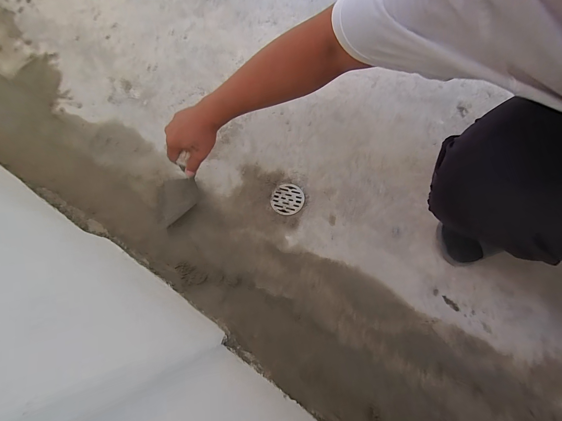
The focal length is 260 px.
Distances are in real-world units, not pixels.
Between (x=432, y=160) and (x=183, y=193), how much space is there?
57.0 cm

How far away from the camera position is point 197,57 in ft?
2.41

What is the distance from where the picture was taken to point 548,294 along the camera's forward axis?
47.8 cm

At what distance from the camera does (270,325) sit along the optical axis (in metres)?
0.49

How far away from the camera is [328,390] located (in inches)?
17.23

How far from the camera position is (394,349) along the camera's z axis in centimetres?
45.9

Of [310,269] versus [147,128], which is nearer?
[310,269]

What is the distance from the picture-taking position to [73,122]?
2.280 feet

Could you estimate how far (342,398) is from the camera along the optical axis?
0.43 meters

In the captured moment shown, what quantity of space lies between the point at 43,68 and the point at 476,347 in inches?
50.45

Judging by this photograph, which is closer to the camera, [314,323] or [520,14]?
[520,14]

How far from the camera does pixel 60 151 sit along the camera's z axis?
656 millimetres

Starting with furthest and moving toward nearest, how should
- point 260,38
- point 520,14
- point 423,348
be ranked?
point 260,38
point 423,348
point 520,14

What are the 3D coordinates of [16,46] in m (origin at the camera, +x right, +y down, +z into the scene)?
(-0.817, -0.508, 0.800)

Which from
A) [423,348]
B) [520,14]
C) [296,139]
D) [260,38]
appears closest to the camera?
[520,14]

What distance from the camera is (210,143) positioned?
0.47 m

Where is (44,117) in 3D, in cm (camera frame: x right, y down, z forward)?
(-64.0, -25.2, 70.2)

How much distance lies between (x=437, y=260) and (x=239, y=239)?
0.40 meters

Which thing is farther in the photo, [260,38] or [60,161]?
[260,38]

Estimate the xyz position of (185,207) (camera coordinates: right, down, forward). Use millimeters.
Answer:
(-203, -6, 551)

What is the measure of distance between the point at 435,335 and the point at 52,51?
1243 millimetres

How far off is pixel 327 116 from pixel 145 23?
617 mm

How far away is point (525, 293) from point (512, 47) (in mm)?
480
